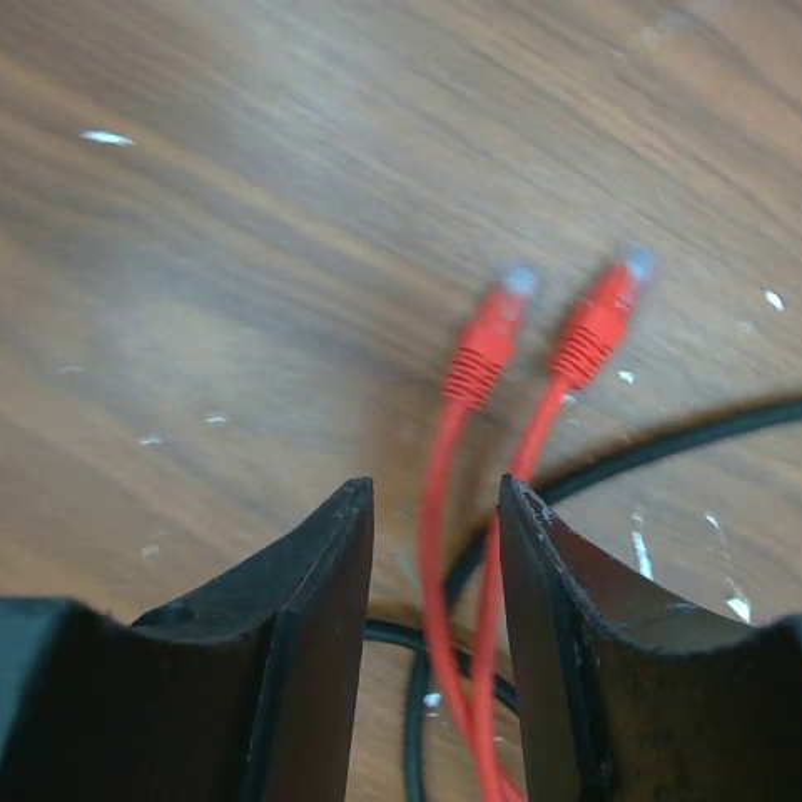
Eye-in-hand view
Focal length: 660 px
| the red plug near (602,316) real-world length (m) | 0.04 |
